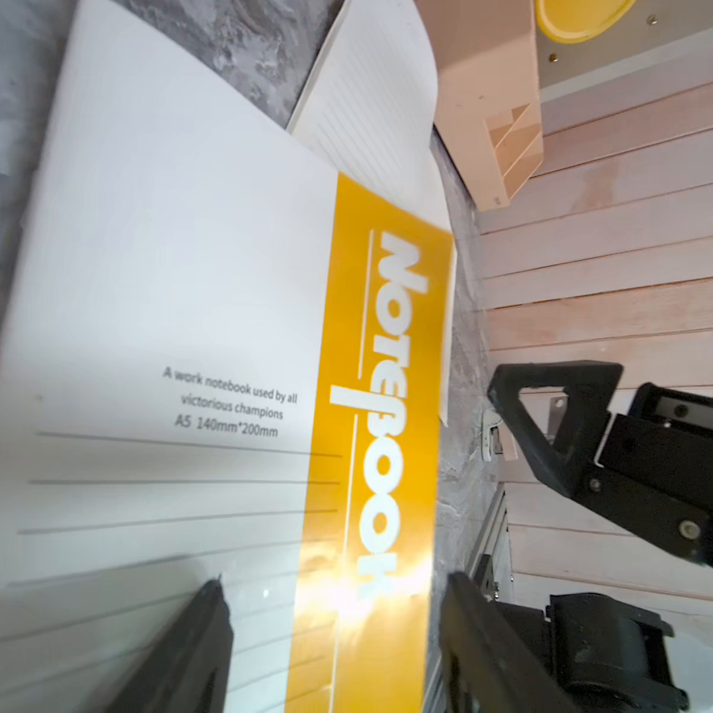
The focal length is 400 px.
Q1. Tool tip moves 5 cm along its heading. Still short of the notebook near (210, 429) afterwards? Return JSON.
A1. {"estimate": false}

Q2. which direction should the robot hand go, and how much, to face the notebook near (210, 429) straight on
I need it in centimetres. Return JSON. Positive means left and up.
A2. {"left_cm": 3, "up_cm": 3}

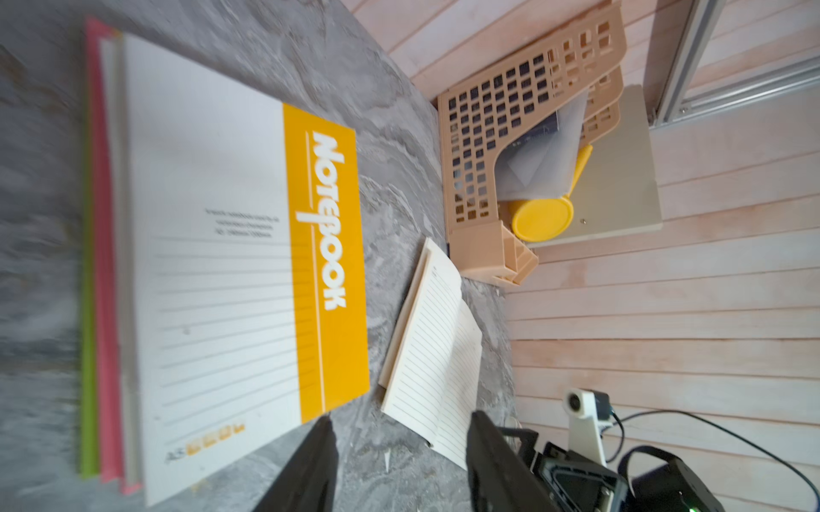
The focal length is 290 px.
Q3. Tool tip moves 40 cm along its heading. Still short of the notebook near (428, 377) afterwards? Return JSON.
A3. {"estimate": false}

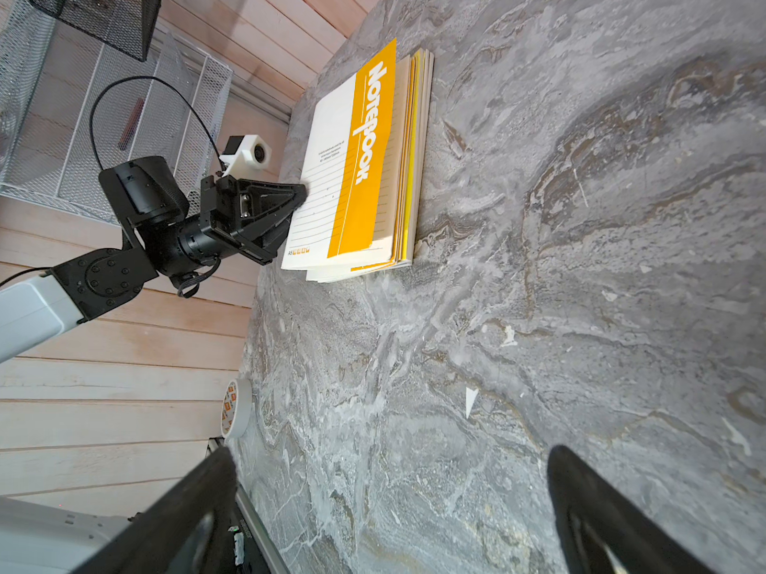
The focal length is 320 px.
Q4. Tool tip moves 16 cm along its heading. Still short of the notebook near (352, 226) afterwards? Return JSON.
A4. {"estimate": true}

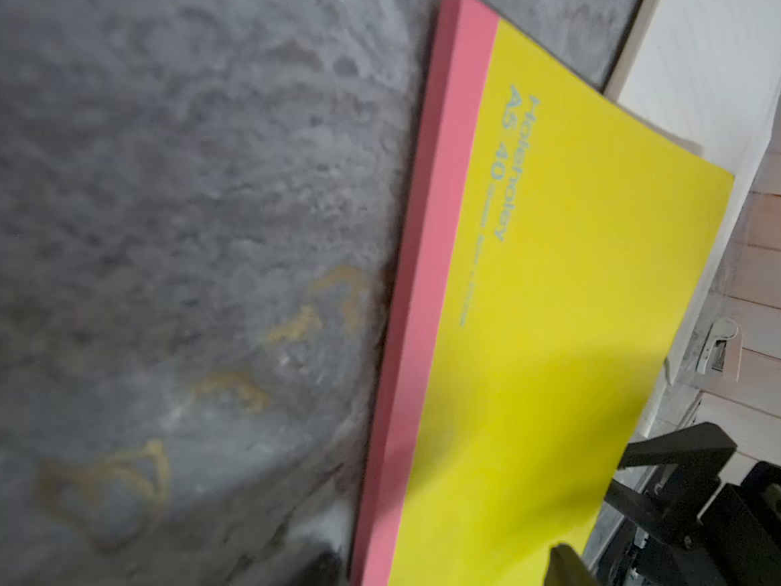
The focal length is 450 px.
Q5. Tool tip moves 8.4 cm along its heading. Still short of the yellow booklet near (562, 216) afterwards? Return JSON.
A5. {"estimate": false}

